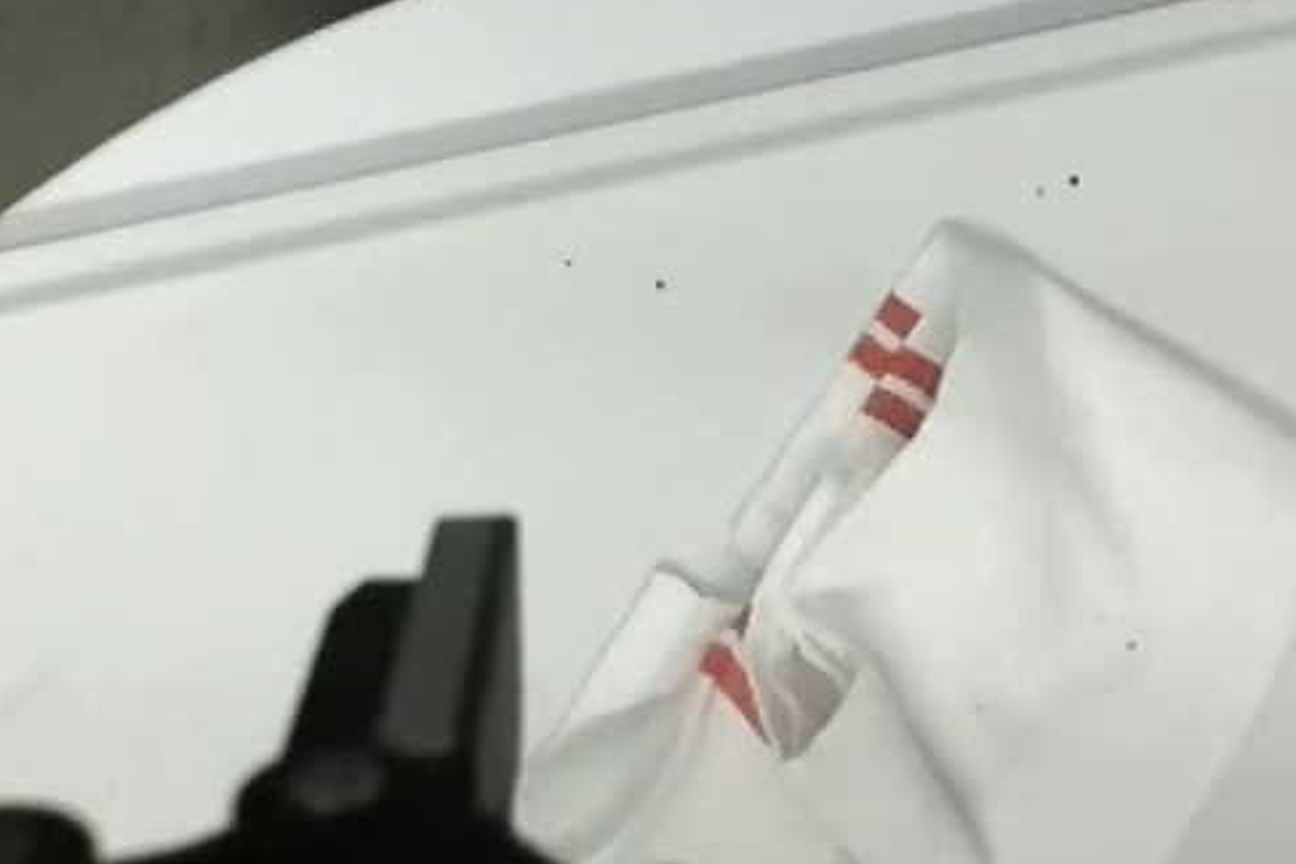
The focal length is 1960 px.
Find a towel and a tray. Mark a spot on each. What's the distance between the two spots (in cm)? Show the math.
Towel: pixel (1049, 748), depth ≈ 58.4 cm
Tray: pixel (92, 532), depth ≈ 59.4 cm
Offset across the image ≈ 29.6 cm
Depth offset = 59.4 − 58.4 = 1.0 cm
Total distance = √(offset across the image² + depth offset²) = √(29.6² + 1.0²) = 29.6 cm
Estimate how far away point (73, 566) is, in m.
0.59
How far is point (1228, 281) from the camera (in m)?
0.60
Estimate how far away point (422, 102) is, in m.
0.59
